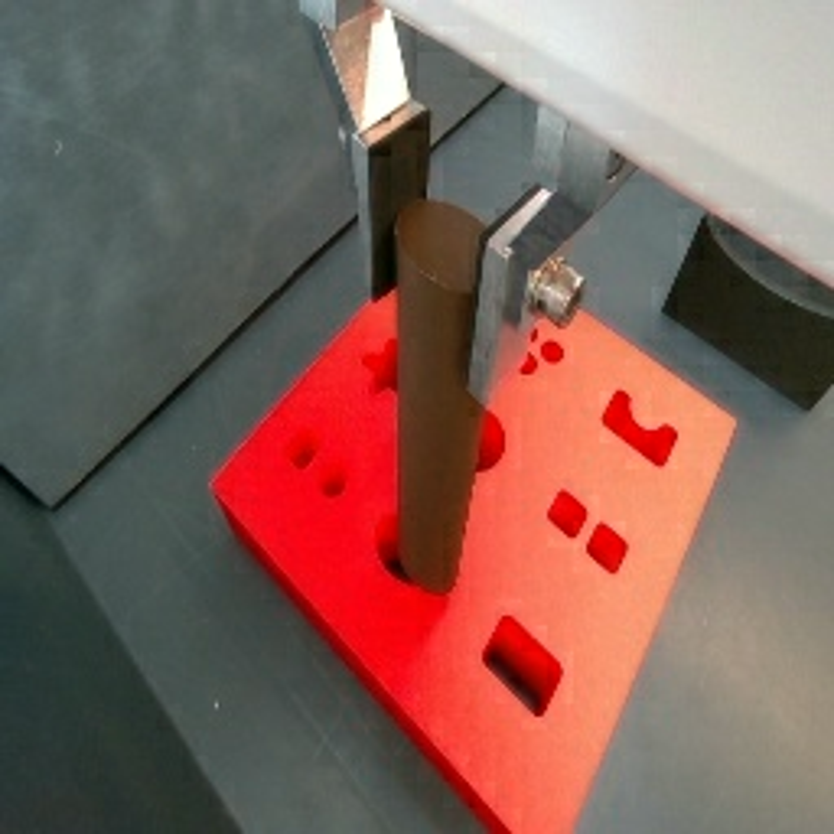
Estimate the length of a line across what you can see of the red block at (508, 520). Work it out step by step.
Physical size: about 23.3 cm
Edges: (366, 680), (651, 362)
Apparent size = sqrt((651 - 366)^2 + (680 - 362)^2) = 427 px
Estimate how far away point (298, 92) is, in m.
0.424
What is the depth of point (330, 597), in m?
0.269
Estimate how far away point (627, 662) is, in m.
0.253
